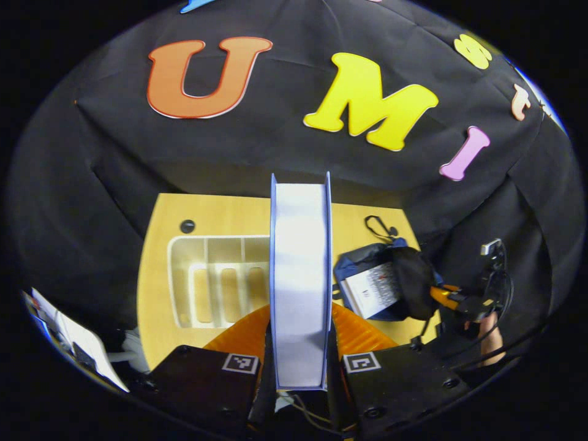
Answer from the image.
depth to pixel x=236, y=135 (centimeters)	44.8
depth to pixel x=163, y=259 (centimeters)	47.8
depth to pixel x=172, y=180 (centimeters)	54.6
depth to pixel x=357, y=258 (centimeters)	61.0
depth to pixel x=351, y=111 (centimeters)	40.4
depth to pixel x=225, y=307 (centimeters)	45.1
